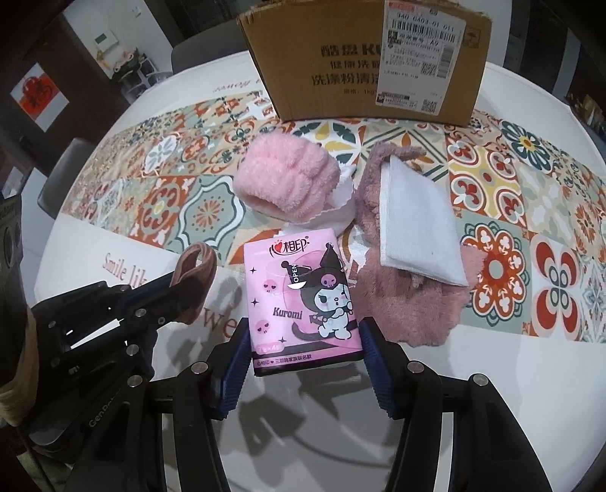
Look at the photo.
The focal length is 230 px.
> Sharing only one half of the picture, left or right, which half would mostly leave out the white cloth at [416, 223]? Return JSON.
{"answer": "left"}
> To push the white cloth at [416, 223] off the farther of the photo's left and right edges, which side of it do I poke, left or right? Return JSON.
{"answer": "right"}
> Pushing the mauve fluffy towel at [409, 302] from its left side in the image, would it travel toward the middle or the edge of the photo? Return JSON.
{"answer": "the edge"}
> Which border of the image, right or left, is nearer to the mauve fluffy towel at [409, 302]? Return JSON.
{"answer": "right"}
